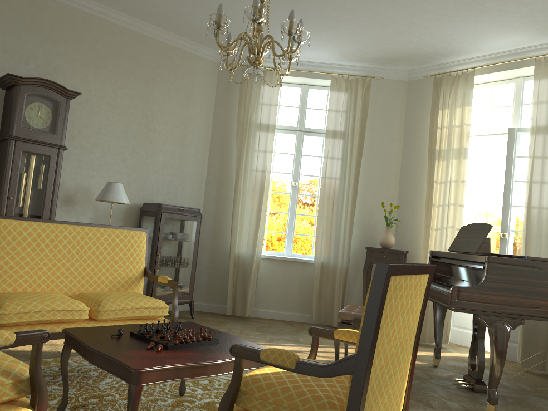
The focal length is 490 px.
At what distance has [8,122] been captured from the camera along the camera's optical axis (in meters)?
4.85

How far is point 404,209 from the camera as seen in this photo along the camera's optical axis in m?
6.74

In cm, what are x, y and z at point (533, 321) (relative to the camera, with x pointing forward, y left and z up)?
(518, -273, -122)

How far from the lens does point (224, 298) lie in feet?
22.4

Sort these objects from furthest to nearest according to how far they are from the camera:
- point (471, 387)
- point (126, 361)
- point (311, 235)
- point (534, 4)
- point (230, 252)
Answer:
point (311, 235) → point (230, 252) → point (534, 4) → point (471, 387) → point (126, 361)

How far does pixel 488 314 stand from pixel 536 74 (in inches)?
128

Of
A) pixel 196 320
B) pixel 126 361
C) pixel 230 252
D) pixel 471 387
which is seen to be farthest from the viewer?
pixel 230 252

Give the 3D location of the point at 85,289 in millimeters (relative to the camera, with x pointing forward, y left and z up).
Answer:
(3836, 1461, -650)

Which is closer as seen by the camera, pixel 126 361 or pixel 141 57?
pixel 126 361

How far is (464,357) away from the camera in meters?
5.52

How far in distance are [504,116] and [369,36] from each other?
79.3 inches

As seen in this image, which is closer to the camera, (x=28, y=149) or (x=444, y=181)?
(x=28, y=149)

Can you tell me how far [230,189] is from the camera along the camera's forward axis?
6.92 metres

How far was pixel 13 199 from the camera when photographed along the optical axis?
481cm

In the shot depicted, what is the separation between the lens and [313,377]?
2.02m

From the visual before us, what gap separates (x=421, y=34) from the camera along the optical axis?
5642 mm

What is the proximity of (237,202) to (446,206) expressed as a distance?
270cm

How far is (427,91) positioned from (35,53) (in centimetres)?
485

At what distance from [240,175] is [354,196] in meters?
1.57

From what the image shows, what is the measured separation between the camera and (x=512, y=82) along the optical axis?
20.2ft

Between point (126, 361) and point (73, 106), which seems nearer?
point (126, 361)

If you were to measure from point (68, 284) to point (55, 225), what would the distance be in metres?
0.45

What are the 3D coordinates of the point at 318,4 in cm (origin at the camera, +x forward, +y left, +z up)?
(518, -47, 211)
